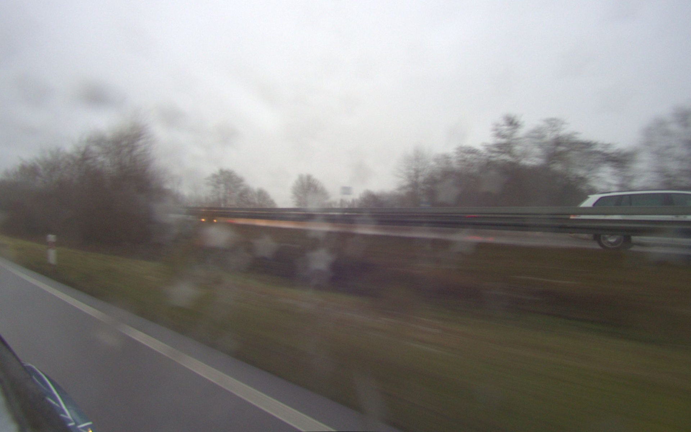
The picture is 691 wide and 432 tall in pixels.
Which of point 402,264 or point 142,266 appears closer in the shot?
point 402,264

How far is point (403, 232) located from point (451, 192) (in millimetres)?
1686

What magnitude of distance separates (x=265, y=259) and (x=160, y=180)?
30.2ft

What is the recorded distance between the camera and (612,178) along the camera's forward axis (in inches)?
267

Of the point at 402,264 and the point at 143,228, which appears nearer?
the point at 402,264

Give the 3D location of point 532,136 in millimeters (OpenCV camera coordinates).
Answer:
(23432, -9233, 43734)

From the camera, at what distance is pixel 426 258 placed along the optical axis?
27.4 feet

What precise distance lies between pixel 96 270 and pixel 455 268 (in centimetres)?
1044

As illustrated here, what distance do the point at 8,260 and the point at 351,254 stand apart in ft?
47.1

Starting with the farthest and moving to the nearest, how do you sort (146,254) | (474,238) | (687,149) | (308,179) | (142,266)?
1. (308,179)
2. (687,149)
3. (146,254)
4. (142,266)
5. (474,238)

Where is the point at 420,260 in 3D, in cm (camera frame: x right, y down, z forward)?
(188, 103, 833)

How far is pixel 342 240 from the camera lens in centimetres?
1070

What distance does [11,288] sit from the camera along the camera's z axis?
319 inches

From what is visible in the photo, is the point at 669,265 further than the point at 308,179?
No

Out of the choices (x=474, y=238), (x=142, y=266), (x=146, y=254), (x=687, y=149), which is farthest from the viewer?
(x=687, y=149)

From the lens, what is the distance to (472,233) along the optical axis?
857cm

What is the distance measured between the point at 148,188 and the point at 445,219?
583 inches

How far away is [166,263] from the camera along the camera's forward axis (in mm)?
13103

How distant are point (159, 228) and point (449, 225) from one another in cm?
1357

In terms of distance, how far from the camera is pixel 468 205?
890cm

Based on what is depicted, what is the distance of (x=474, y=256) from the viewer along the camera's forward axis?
780 cm

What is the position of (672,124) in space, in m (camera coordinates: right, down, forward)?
(33.29, -8.78, 36.00)

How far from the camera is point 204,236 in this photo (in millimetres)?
16317
